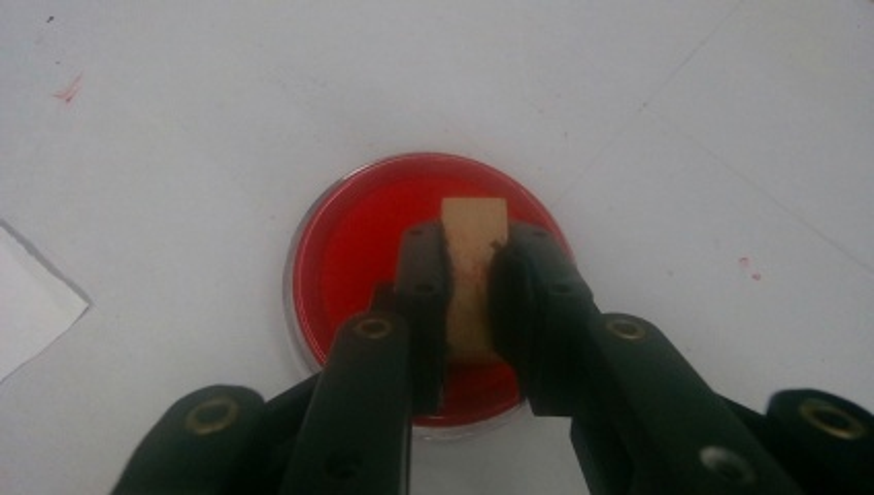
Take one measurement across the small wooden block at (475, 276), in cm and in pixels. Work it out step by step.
Real size ≈ 3.4 cm
Opposite edges: (475, 199), (475, 361)
Size in pixels = 361 − 199 = 162 px
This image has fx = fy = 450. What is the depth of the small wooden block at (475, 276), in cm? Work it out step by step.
Distance from the camera = focal length × real size ÷ size in pixels = 450 × 3.4 ÷ 162 = 9.4 cm
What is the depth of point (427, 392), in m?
0.076
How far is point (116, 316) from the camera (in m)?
0.118
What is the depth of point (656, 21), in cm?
19.5
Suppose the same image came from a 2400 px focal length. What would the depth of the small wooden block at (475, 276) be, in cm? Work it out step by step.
Distance from the camera = focal length × real size ÷ size in pixels = 2400 × 3.4 ÷ 162 = 50.4 cm
